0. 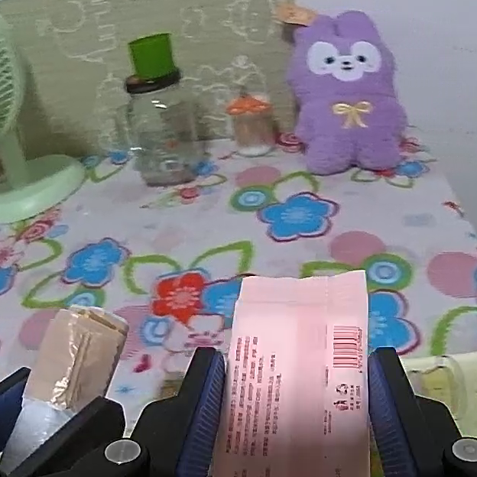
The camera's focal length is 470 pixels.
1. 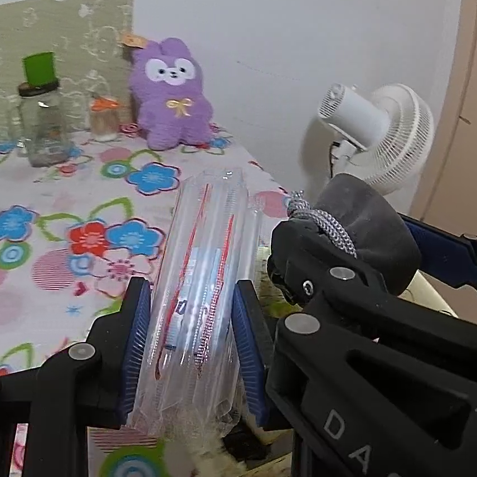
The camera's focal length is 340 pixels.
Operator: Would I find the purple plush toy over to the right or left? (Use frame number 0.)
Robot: Right.
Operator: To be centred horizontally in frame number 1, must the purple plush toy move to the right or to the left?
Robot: Right.
